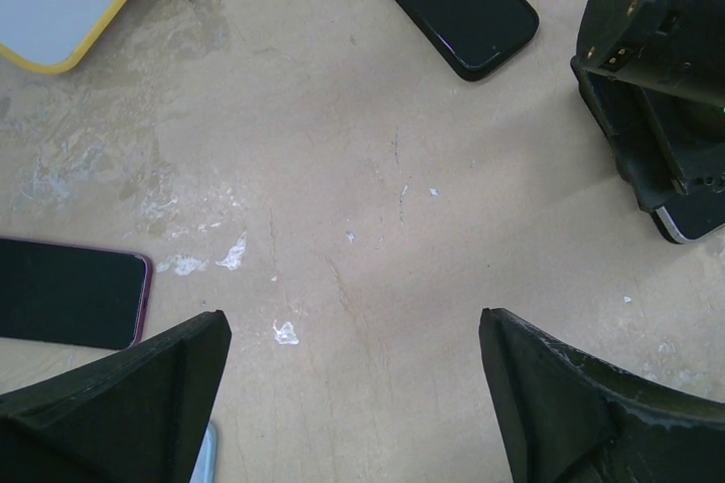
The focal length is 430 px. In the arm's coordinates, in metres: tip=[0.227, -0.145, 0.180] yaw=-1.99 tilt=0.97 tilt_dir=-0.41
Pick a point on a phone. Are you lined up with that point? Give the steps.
Phone: pixel (31, 291)
Spot straight below the gripper: (368, 312)
Offset right in the picture ≈ -0.242 m
Offset up in the picture ≈ 0.014 m
Picture right, in the arm's axes = (cos(yaw), sin(yaw)) = (cos(-1.99), sin(-1.99)) = (-0.407, -0.913)
Picture up, in the arm's axes = (-sin(yaw), cos(yaw)) = (0.913, -0.407)
Move = offset right × picture right + offset up × picture up = -0.242 × (-0.407, -0.913) + 0.014 × (0.913, -0.407) = (0.111, 0.215) m
Target = tip + move = (0.227, -0.145) + (0.111, 0.215) = (0.338, 0.070) m
Length of the move = √(0.111² + 0.215²) = 0.242 m
Lined up (within 0.02 m)? 0.242 ≥ 0.02, so no
